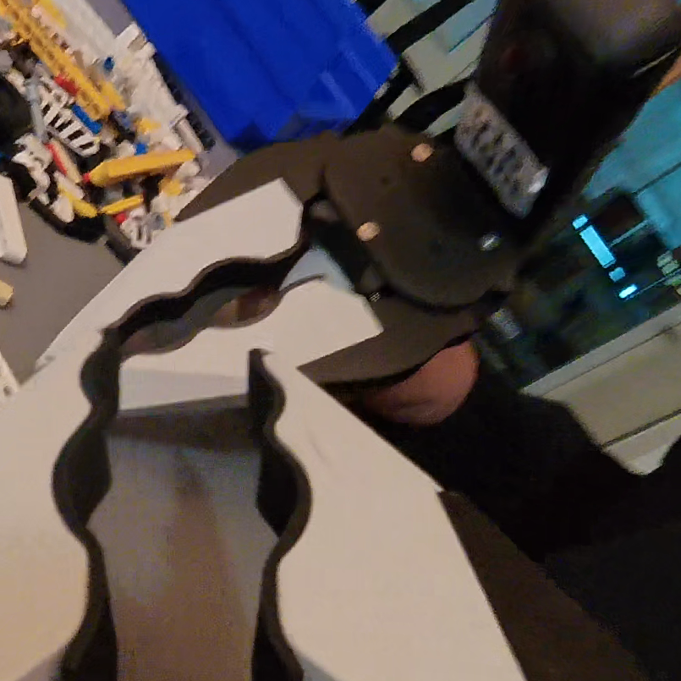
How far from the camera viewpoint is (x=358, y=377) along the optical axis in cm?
21.3

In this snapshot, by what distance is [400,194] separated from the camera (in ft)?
0.808

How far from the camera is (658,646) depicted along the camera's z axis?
0.719ft

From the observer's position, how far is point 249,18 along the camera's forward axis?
1.503 ft

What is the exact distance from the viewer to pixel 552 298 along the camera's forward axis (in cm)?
499.1

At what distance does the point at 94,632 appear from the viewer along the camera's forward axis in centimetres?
6.6

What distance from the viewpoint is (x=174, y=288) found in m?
0.206

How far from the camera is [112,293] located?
198mm

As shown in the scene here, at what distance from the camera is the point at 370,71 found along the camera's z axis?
2.123 ft
